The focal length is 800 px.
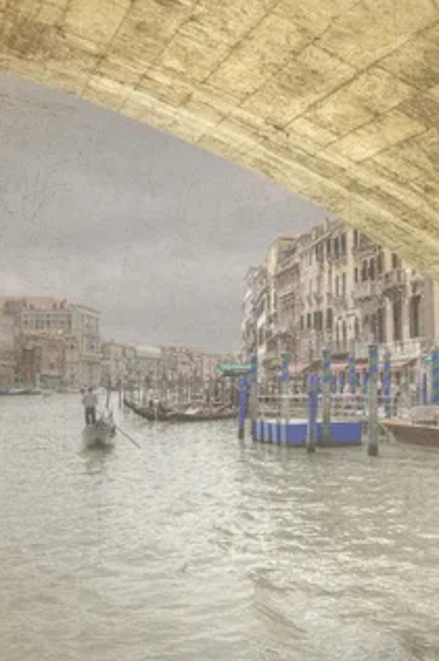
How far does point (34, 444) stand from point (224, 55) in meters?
34.8

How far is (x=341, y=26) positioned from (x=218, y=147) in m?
2.87

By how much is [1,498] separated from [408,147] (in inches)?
697

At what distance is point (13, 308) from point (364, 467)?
180 ft

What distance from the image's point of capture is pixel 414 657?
23.9 feet

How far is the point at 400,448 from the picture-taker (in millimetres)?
29330

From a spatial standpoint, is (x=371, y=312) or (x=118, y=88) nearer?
(x=118, y=88)

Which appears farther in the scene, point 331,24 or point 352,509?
point 352,509

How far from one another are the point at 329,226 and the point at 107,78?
171 ft

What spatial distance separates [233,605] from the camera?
969cm

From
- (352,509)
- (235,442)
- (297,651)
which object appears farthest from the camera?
(235,442)

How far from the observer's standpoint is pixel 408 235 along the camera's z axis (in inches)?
297

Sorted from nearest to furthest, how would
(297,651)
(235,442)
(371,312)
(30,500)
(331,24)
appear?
1. (331,24)
2. (297,651)
3. (30,500)
4. (235,442)
5. (371,312)

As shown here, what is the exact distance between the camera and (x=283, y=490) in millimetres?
20446

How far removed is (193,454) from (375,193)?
25261mm

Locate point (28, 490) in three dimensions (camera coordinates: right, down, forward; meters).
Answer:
(-5.09, 4.28, 22.30)

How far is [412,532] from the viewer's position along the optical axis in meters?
14.2

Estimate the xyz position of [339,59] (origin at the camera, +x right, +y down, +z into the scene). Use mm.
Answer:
(739, -1663, 4798)

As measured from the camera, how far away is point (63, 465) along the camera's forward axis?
29.2 m

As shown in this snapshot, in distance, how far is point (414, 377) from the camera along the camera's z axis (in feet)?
144

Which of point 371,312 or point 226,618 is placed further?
point 371,312

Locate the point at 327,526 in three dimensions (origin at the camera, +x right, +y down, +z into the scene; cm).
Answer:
(207, 371, 1531)

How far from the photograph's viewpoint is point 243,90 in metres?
5.68
